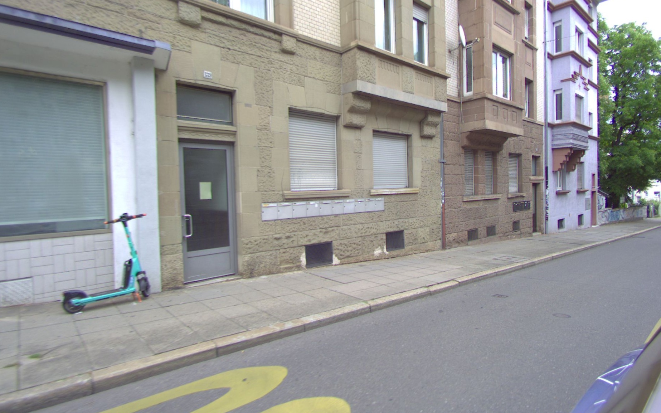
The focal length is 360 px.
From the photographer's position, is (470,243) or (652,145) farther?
(652,145)

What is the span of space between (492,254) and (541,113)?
9.83 meters

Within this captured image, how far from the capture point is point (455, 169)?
1167 cm

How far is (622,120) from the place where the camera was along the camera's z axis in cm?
3015

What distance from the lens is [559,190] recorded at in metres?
18.5

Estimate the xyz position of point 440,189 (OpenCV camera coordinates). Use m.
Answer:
(3.43, -0.52, 11.14)

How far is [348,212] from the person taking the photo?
27.9 feet

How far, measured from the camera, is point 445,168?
11.3 m

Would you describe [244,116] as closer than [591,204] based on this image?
Yes

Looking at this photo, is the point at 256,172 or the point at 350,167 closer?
the point at 256,172

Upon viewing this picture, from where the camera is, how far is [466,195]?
1206 cm

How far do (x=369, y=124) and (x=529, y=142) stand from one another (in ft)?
33.9

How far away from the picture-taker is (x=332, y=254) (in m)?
8.29

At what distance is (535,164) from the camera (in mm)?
17125

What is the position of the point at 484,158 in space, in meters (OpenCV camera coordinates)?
(5.58, -1.69, 12.99)

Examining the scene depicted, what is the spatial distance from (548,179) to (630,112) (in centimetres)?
1963

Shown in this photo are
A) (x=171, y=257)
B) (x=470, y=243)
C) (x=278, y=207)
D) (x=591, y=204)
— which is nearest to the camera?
(x=171, y=257)

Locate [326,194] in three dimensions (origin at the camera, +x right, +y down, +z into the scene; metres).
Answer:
(-0.10, -0.25, 7.99)

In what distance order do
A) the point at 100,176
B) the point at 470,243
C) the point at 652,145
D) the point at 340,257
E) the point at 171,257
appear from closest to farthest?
the point at 100,176 < the point at 171,257 < the point at 340,257 < the point at 470,243 < the point at 652,145

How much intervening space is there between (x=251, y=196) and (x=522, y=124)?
430 inches

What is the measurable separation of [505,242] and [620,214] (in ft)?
73.7

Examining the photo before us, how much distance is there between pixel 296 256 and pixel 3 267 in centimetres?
459

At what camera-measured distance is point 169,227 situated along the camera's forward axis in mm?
5779
